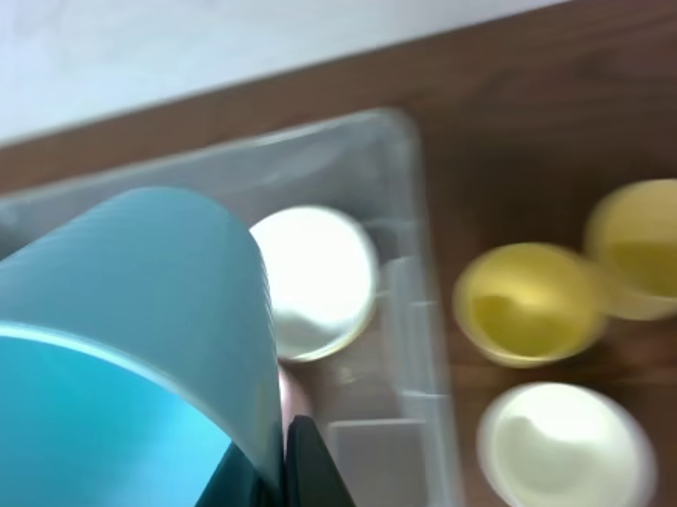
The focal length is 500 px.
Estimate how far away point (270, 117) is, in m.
0.530
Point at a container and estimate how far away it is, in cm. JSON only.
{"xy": [406, 472], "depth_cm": 36.8}
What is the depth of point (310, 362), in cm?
42.2
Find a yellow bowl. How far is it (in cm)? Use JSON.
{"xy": [526, 299], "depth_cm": 35.6}
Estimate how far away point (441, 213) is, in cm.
42.7
